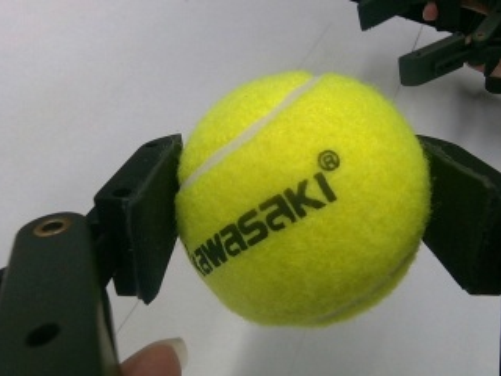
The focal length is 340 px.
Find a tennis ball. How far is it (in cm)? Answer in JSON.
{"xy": [302, 199], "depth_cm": 7.3}
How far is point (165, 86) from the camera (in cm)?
29.0
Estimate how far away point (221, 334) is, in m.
0.19
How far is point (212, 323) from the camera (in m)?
0.19
